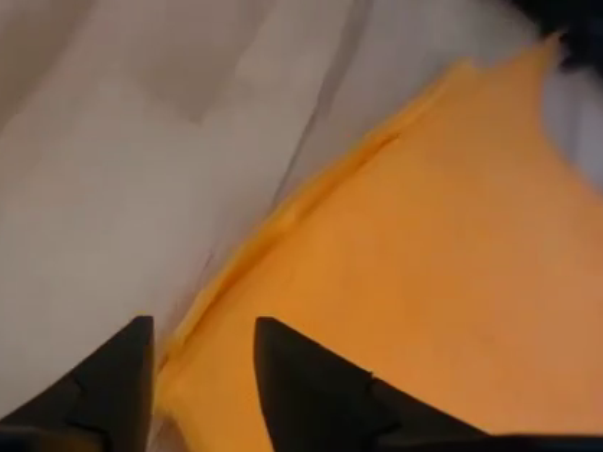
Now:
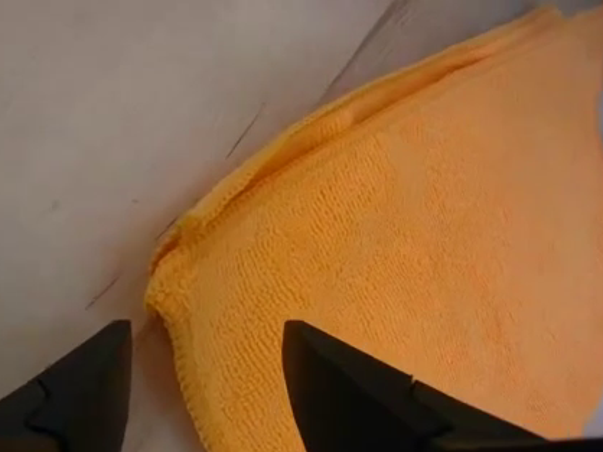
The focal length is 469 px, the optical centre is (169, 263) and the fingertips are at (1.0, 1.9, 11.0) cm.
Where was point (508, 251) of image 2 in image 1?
[484, 276]
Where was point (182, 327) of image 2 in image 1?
[186, 419]
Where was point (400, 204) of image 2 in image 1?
[360, 268]
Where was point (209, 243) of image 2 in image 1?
[194, 351]
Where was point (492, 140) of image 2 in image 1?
[438, 187]
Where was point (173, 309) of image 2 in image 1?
[176, 408]
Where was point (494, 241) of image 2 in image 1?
[462, 275]
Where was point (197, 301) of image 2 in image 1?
[197, 397]
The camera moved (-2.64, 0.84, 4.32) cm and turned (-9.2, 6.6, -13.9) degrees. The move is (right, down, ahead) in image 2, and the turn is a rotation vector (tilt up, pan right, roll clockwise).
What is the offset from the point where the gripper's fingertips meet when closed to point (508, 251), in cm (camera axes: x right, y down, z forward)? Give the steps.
Match in image 1: (484, 276)
Lens distortion: small
With the camera's turn undone = (484, 276) rotated by (9.2, -6.6, 13.9) degrees = (408, 267)
Shift in x = 408 - 508 = -100 px
Pixels from centre = 408 - 169 = 239 px
Depth = (focal length * move right - pixels from centre * move ahead) / shift = (469 * (-2.64) - 239 * 4.32) / (-100) = (-1238.16 - 1032.48) / (-100) = -2270.64 / (-100) = 22.7 cm
Right of the camera ≈ 16.6 cm
Down from the camera ≈ -0.6 cm
From the fingertips = (right, down, depth) - fingertips = (16.6, -0.6, 22.7) - (1.0, 1.9, 11.0) = (15.6, -2.5, 11.7) cm
Between the fingers? no
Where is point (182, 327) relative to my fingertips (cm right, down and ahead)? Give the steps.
Match in image 1: (186, 419)
Lens distortion: small
With the camera's turn undone = (186, 419) rotated by (9.2, -6.6, 13.9) degrees = (105, 333)
Shift in x = 105 - 182 = -77 px
Pixels from centre = 105 - 169 = -64 px
Depth = (focal length * move right - pixels from centre * move ahead) / shift = (469 * (-2.64) - (-64) * 4.32) / (-77) = (-1238.16 - (-276.48)) / (-77) = -961.68 / (-77) = 12.5 cm
Right of the camera = (x - centre x) * depth / focal length = (182 - 169) * 12.5 / 469 = 0.3 cm
Down from the camera = (y - centre y) * depth / focal length = (327 - 263) * 12.5 / 469 = 1.7 cm
From the fingertips = (right, down, depth) - fingertips = (0.3, 1.7, 12.5) - (1.0, 1.9, 11.0) = (-0.7, -0.2, 1.5) cm
Between the fingers? no
